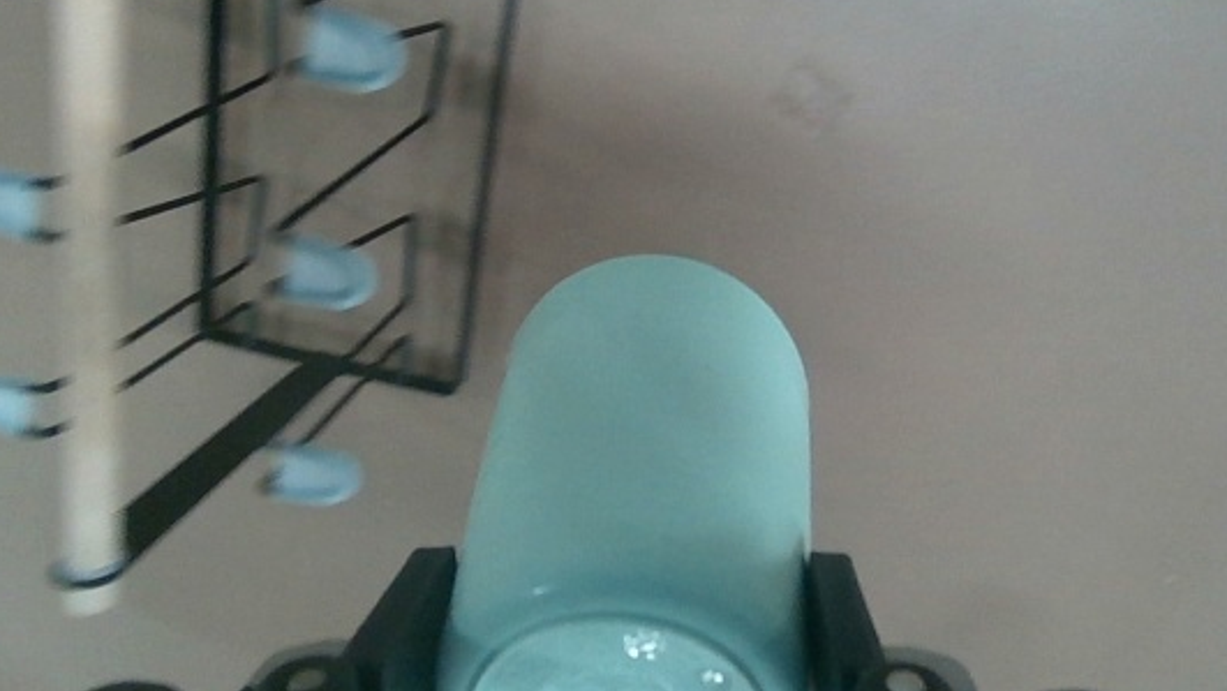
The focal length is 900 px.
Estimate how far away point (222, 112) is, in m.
0.404
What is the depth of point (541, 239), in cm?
41.4
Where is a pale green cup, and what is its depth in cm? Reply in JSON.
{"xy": [622, 659], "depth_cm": 12.6}
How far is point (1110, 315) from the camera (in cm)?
40.6
